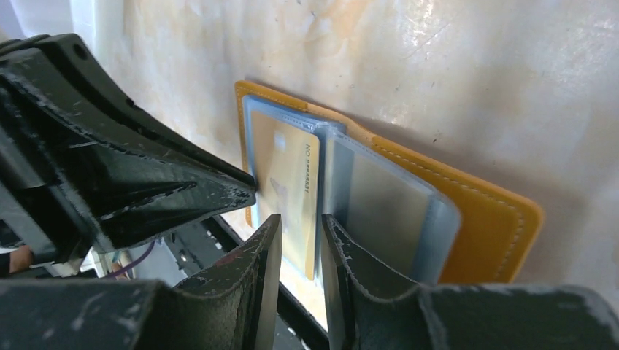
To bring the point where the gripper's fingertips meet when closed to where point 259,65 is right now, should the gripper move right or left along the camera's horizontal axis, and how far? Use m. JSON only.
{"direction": "left", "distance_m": 0.023}

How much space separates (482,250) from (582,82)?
0.054m

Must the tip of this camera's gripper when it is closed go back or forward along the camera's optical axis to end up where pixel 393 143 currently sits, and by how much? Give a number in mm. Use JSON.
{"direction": "back", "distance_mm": 29}

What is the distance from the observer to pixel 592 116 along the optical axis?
0.077 m

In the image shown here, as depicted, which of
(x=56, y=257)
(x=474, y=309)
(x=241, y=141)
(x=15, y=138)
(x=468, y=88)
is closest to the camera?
(x=474, y=309)

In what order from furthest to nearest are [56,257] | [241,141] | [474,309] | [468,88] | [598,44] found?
[241,141] → [56,257] → [468,88] → [598,44] → [474,309]

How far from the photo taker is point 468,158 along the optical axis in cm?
10.2

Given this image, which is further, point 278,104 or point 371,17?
point 278,104

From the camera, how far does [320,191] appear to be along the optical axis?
14.6 centimetres

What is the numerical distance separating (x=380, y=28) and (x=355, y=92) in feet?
0.084

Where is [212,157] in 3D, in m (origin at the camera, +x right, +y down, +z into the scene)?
(-0.055, -0.011, 0.177)

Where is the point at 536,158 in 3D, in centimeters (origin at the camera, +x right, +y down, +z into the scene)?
(6.4, -0.5, 8.9)

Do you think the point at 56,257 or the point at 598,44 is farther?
the point at 56,257

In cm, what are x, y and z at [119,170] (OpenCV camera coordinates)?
(-9.5, -0.3, 15.6)

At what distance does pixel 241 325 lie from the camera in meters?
0.061

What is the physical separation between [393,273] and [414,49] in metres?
0.074

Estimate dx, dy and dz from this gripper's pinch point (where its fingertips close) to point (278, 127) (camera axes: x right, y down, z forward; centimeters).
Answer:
(-1.1, -4.5, 0.4)

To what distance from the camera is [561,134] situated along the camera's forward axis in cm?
8.3

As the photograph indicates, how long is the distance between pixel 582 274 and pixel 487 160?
0.040m

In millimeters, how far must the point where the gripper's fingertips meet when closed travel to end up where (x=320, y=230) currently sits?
13

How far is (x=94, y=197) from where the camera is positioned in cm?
15.3

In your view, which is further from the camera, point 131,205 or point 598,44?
point 131,205

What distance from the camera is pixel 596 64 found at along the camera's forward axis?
74 millimetres

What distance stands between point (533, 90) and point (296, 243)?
126mm

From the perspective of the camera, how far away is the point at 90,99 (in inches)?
5.79

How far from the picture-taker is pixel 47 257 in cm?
14.7

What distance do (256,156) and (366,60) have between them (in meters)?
0.085
